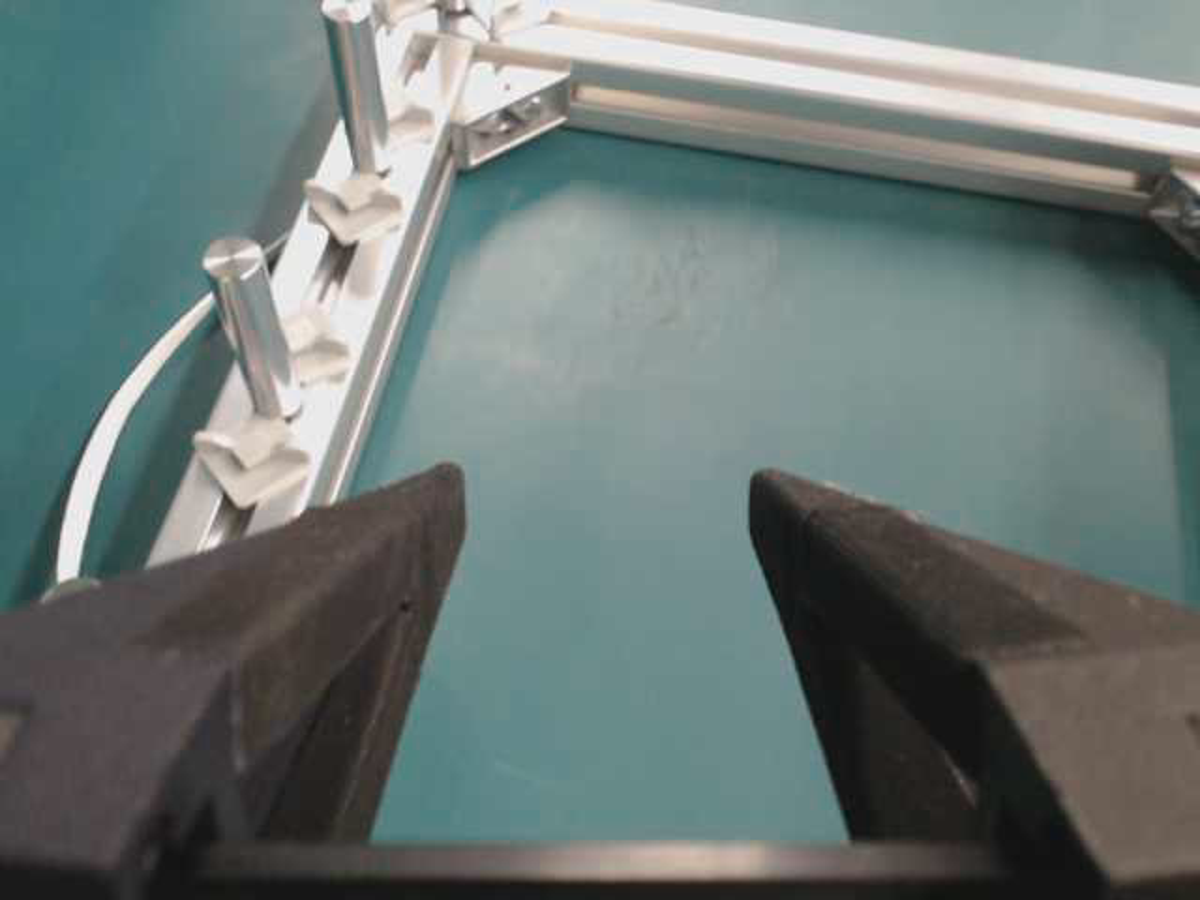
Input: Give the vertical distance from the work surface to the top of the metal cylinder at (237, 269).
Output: Its top is 8.3 cm up.
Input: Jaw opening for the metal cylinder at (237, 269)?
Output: About 1.1 cm.
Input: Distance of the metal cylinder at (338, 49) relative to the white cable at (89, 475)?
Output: Approximately 12.5 cm.
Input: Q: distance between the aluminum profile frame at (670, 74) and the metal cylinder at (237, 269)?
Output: 17.1 cm
